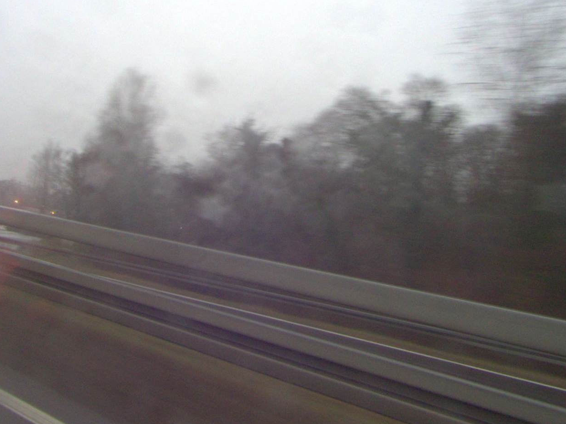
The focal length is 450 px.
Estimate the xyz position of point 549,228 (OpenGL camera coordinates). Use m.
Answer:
(13.68, -0.81, -25.54)

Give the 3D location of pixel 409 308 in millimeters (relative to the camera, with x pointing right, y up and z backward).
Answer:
(5210, -3904, -19991)

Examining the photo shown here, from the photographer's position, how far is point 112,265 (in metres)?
3.80

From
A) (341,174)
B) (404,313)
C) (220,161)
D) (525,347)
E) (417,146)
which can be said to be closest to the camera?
(525,347)

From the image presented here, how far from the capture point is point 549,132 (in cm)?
2530

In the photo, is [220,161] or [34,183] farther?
[220,161]

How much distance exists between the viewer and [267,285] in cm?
2270

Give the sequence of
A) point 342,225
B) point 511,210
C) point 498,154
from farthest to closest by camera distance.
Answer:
point 498,154
point 511,210
point 342,225

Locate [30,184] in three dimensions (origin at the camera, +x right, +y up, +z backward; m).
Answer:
(-15.65, 1.65, -26.21)

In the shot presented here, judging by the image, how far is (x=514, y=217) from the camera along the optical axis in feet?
91.1

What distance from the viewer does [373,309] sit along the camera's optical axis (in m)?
20.5

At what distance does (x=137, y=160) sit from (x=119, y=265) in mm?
48125

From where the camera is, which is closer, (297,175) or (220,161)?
(220,161)

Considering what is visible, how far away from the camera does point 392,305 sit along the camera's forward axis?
20727 mm

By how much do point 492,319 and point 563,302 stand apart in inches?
200

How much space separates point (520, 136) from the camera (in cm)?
2790

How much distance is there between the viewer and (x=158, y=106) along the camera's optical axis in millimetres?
49006

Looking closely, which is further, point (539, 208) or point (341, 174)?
point (341, 174)

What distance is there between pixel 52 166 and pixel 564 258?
27417 millimetres

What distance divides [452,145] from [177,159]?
32.1m

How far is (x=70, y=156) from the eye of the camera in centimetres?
2730

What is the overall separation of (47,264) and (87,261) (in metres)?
26.1

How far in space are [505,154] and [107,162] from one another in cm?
3715
